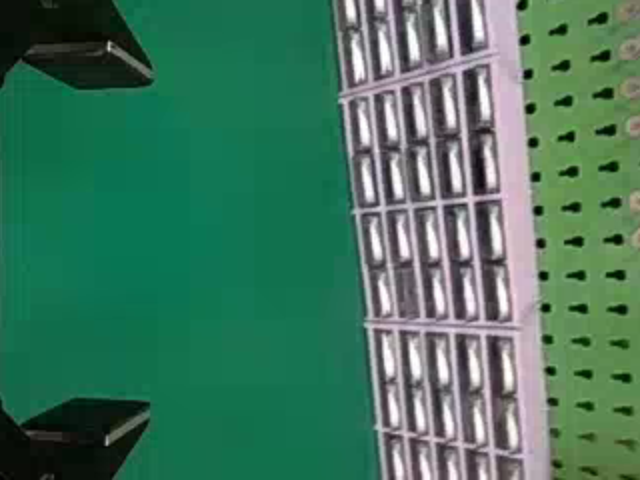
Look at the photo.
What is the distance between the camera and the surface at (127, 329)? It's 14.7 in away.
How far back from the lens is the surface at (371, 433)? 24.9 in or so.
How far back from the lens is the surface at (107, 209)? It's about 14.4 in away.
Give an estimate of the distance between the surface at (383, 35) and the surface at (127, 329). Straight line: 18.4 in.
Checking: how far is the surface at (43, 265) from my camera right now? Depth: 13.0 in.
